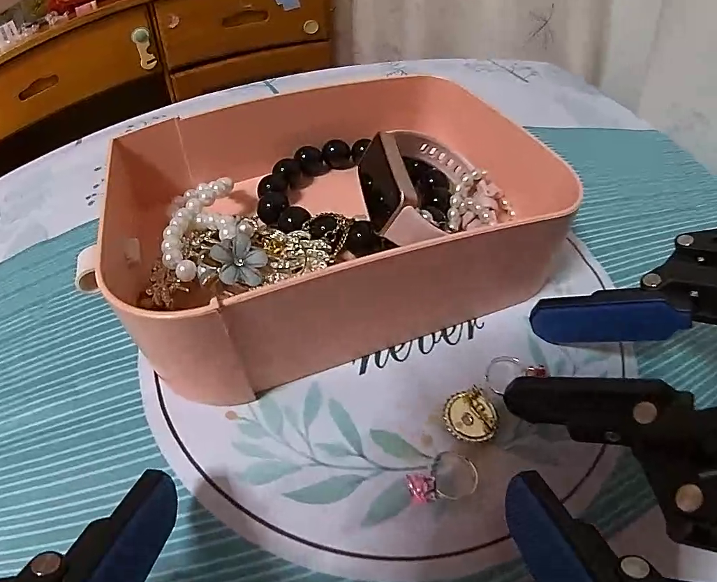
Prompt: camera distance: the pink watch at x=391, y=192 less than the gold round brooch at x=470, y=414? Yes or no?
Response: no

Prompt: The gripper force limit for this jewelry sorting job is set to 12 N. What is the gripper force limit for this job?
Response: 12 N

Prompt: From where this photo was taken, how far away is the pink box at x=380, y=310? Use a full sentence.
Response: The pink box at x=380, y=310 has a depth from the camera of 5.2 in.

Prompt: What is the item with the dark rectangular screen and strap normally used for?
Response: It is worn on the wrist to tell the time and often to track activity.

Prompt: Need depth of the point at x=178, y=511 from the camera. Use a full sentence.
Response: The point at x=178, y=511 lies at roughly 4.4 in from the camera.

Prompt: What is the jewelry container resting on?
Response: It is on a table covered with a printed cloth in teal and white with a leaf design.

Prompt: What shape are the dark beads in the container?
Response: Round, like small balls

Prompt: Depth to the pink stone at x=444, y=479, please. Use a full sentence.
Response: From the look of it, the pink stone at x=444, y=479 is 4.7 in from the camera.

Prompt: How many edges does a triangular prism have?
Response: Nine edges

